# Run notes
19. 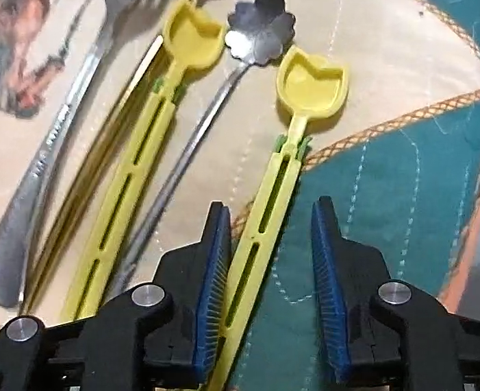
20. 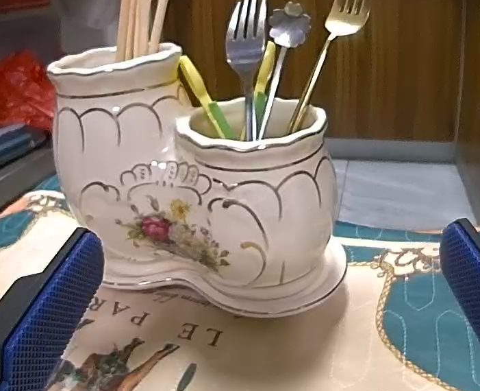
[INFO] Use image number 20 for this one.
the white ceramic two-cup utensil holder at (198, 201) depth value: 0.209 metres
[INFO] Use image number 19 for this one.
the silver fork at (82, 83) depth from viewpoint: 0.157 metres
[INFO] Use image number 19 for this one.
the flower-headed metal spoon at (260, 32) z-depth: 0.154 metres
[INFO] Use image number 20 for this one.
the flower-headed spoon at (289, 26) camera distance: 0.246 metres
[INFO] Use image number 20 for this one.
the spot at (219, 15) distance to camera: 1.539 metres
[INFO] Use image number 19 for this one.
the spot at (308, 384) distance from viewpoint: 0.123 metres
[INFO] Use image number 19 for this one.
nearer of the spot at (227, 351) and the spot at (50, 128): The spot at (227, 351)
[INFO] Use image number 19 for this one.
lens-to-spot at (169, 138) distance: 0.149 metres
